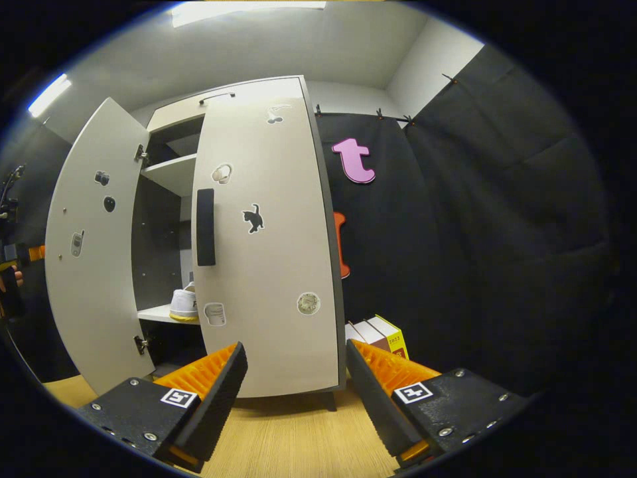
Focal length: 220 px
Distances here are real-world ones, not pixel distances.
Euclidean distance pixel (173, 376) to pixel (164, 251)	65.1 centimetres
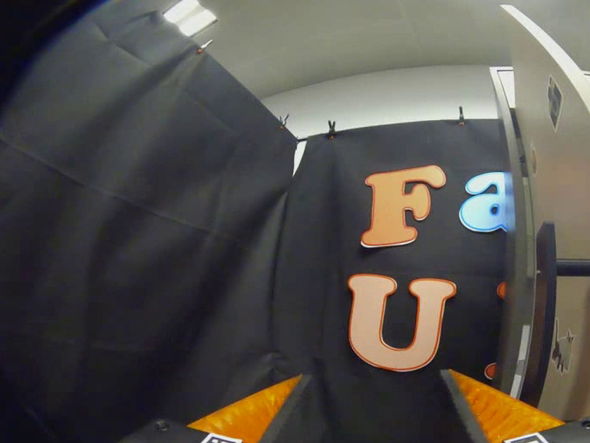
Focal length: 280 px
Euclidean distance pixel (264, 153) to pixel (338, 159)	32.2 centimetres
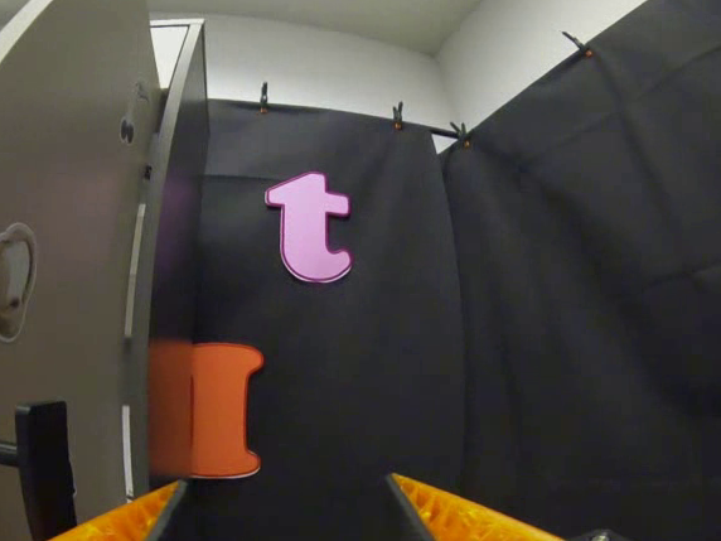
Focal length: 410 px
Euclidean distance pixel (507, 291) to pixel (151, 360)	72.5 centimetres
